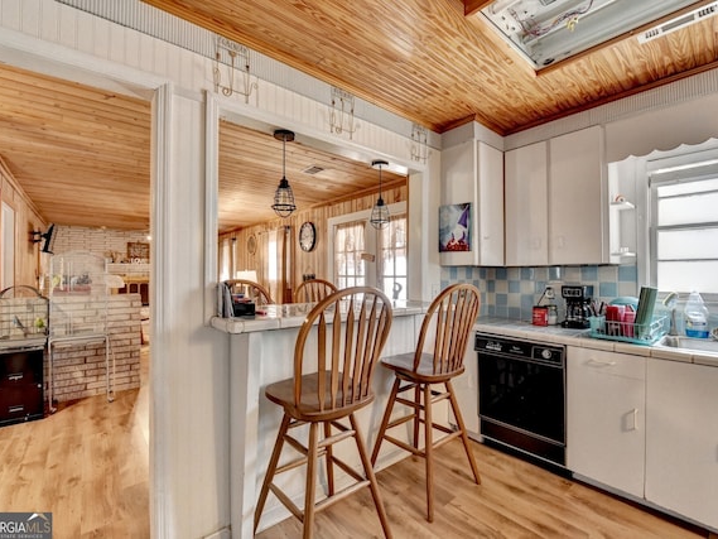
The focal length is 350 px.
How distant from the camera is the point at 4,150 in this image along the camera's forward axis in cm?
320

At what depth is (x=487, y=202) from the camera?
260 cm

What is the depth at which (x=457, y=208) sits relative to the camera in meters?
2.60

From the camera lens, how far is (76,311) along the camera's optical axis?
3526 mm

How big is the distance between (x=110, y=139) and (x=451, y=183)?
9.04 ft

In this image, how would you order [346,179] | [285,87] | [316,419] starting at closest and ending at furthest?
[316,419] < [285,87] < [346,179]

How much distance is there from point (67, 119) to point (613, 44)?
3.45 m

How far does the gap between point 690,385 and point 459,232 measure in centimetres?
154

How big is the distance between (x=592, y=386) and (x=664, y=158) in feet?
5.25

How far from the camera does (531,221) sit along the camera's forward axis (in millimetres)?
2581

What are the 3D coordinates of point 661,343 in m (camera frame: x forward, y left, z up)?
(1.87, -1.71, -0.42)

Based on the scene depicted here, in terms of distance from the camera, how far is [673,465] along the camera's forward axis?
5.30 ft

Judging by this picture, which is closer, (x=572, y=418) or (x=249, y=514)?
(x=249, y=514)

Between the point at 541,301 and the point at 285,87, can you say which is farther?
the point at 541,301

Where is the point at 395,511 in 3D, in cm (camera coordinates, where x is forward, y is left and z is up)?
(178, -19, -125)

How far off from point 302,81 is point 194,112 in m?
0.63

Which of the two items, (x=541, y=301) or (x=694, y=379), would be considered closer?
(x=694, y=379)

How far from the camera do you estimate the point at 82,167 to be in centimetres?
361

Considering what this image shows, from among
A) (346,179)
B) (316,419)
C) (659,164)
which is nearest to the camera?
(316,419)

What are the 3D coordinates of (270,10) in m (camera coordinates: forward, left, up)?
(1.52, 0.38, 1.11)

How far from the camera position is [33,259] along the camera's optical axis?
18.9ft

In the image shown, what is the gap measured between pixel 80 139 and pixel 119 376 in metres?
2.37

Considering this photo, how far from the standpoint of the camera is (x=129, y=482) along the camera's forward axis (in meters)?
2.11
